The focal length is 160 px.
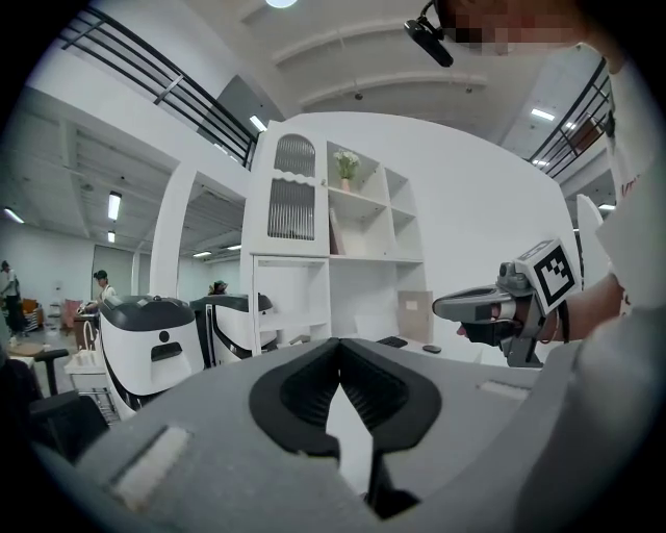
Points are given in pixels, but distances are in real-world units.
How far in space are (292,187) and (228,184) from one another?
1.777 metres

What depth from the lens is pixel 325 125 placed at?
1.764 metres

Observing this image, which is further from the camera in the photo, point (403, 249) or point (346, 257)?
point (403, 249)

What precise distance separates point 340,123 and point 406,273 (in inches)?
81.04

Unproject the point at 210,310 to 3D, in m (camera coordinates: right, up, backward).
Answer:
(-0.982, -0.359, -1.002)

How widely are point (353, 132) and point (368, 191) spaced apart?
1117 mm

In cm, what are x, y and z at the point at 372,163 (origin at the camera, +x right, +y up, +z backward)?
(22.8, 65.9, -91.0)

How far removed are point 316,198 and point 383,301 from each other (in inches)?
36.25

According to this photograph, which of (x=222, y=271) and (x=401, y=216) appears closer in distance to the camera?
(x=401, y=216)

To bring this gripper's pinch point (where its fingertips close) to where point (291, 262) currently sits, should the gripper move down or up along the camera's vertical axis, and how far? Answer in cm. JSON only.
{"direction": "up", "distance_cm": 6.1}

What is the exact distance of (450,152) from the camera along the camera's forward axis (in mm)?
842

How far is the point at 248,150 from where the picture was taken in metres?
2.145

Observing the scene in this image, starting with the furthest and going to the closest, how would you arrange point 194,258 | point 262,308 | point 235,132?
point 194,258 → point 235,132 → point 262,308

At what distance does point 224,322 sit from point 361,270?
1127mm

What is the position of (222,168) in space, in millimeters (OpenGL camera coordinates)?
(-1442, 1215, -1526)

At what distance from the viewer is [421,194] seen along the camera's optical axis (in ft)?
3.301

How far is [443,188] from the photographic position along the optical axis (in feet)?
2.903

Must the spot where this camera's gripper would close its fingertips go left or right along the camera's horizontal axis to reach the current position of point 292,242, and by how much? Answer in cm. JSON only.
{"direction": "left", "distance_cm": 17.1}

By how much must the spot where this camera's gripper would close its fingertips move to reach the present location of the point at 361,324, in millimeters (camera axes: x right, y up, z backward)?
(147, -325, -841)

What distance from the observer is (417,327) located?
2.963ft

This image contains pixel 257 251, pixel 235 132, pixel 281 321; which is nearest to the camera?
pixel 257 251

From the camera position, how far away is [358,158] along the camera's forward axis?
79.7 centimetres

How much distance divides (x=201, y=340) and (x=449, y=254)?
76.20 inches

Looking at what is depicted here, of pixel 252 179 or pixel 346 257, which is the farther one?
pixel 252 179

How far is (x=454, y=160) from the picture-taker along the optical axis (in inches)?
32.54

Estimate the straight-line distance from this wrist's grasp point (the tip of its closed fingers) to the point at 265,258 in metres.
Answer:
0.491

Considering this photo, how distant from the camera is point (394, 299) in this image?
1159 millimetres
